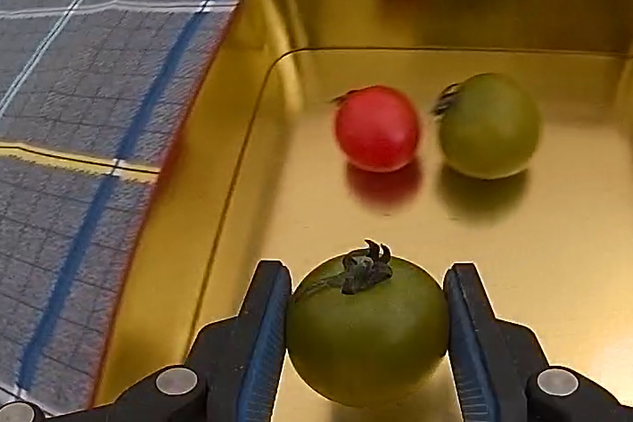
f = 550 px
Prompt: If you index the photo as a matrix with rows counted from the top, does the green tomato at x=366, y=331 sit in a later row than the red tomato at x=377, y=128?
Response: Yes.

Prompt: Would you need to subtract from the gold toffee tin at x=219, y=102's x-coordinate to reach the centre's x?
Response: No.

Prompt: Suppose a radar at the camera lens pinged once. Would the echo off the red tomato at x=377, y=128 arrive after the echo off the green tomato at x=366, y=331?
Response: Yes.

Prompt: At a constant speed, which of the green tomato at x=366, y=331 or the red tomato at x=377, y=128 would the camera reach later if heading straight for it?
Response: The red tomato.

